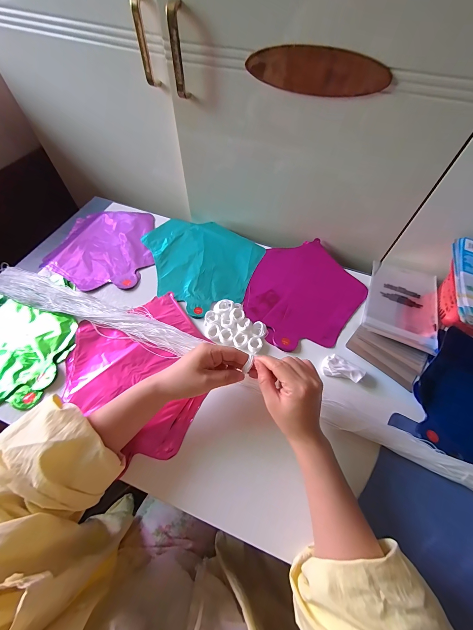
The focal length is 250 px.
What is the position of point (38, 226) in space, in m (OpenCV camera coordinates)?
(-0.686, -0.308, 0.872)

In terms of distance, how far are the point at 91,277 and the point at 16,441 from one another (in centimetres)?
31.0

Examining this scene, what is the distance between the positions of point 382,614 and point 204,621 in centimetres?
25.1

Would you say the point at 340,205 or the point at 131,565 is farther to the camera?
the point at 340,205

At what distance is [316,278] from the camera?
0.516m

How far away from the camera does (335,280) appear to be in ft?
1.687

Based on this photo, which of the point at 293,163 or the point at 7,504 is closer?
the point at 7,504

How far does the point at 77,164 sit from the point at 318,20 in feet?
3.053

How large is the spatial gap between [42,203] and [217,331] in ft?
2.785

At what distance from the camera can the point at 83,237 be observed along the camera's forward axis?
1.881 feet

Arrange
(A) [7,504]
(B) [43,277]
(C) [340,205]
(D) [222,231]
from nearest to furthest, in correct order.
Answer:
1. (A) [7,504]
2. (B) [43,277]
3. (D) [222,231]
4. (C) [340,205]

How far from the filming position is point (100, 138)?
104.7 centimetres

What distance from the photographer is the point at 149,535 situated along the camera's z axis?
1.393 ft

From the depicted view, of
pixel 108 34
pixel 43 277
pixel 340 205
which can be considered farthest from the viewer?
pixel 108 34

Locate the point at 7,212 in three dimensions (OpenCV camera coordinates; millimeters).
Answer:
(-719, -323, 792)

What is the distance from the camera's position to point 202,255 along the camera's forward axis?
537 mm

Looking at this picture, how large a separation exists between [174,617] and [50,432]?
296 millimetres

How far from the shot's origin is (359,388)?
395mm

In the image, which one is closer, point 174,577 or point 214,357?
point 214,357

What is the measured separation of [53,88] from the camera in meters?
0.808

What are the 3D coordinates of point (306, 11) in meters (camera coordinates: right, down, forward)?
(0.230, -0.991, 0.822)

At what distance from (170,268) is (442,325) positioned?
0.526 meters

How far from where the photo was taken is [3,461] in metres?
0.263
